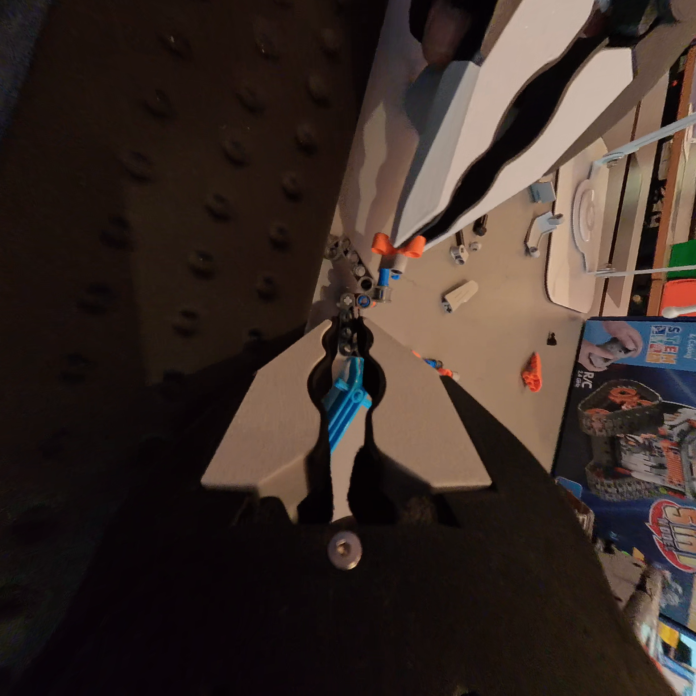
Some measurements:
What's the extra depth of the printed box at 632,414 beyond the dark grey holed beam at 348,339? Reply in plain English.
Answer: 19.8 cm.
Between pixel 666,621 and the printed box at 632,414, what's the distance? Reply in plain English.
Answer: Looks like 20.0 cm.
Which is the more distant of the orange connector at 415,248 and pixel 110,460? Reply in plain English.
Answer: That's the orange connector at 415,248.
